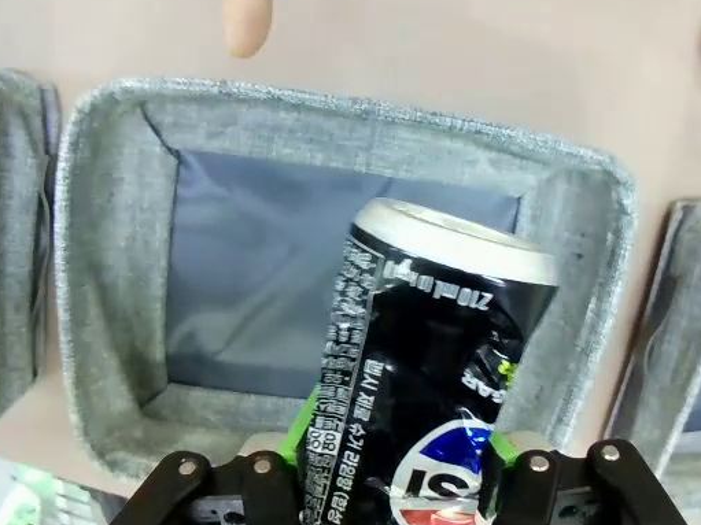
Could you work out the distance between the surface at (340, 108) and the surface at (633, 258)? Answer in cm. Roughly 23.8 cm in a straight line.
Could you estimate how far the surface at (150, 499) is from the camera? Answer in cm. I'd say 9.1 cm.
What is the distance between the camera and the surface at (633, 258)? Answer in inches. Maybe 12.4 in.
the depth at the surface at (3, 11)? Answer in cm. 26.1 cm from the camera.
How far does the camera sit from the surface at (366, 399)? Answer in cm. Maybe 10.6 cm.
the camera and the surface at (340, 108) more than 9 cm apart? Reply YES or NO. YES.
